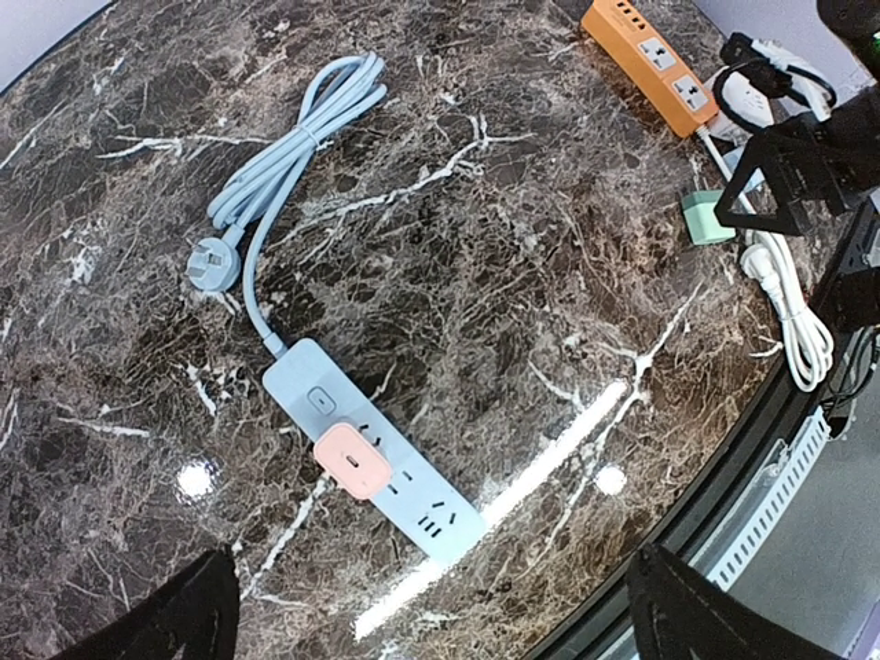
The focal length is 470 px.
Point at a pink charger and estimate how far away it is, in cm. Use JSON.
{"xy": [347, 454], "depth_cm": 24.5}
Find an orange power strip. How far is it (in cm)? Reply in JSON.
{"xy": [622, 30], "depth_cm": 36.0}
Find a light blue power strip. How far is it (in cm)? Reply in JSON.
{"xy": [307, 384], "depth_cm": 28.7}
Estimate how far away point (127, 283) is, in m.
0.30
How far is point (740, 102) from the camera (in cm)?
34.1
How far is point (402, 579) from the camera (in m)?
0.31
